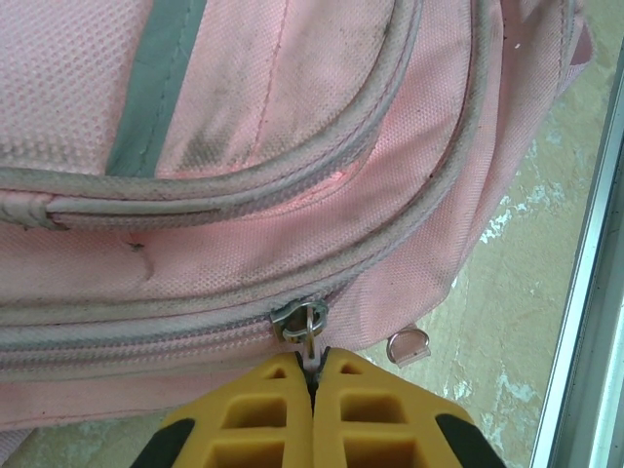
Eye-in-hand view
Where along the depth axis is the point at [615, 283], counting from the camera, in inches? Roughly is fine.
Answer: 8 inches.
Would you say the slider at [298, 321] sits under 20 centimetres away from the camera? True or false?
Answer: True.
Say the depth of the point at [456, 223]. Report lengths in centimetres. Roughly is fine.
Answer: 12 centimetres.
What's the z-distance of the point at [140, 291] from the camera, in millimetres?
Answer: 87 millimetres.
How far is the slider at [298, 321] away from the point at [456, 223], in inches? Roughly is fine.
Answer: 2 inches.
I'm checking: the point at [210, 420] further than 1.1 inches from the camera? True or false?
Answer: True.
